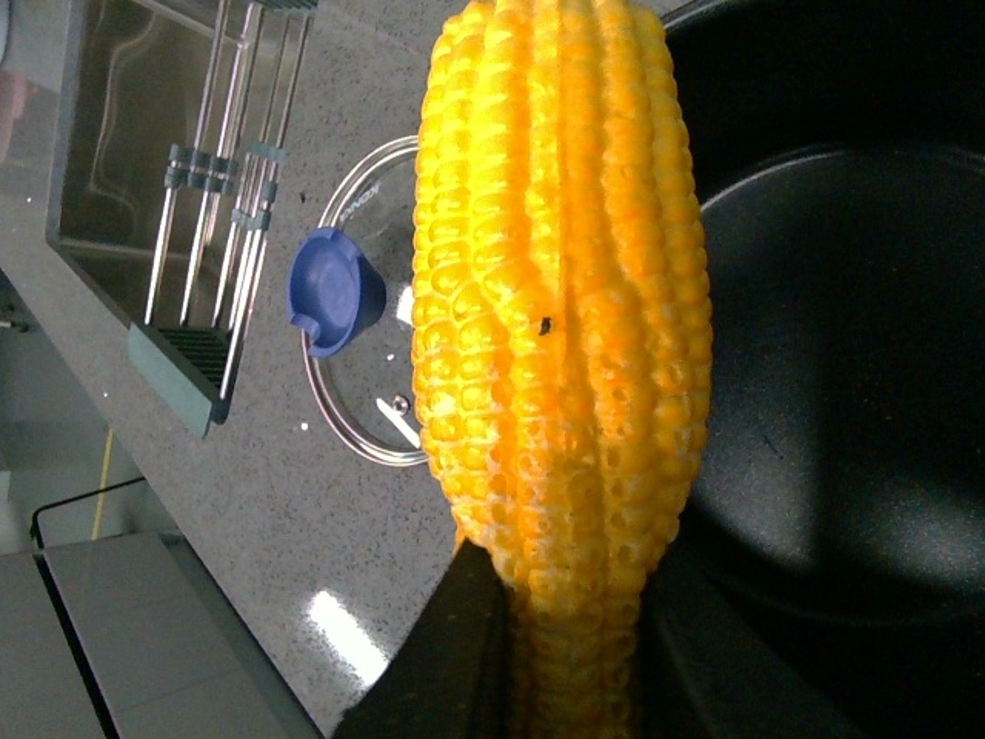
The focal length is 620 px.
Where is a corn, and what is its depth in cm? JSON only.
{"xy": [562, 357], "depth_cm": 7.3}
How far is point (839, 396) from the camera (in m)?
0.192
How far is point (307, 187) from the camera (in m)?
0.392
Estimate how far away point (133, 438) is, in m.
0.610
